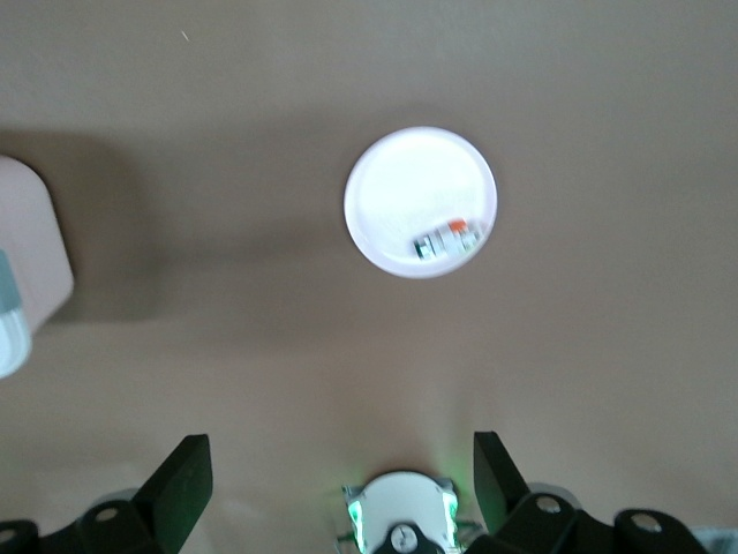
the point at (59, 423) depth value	691 mm
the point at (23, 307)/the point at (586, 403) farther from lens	the point at (586, 403)
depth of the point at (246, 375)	661 mm
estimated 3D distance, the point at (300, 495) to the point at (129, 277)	463 mm
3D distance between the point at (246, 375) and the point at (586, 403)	528 mm
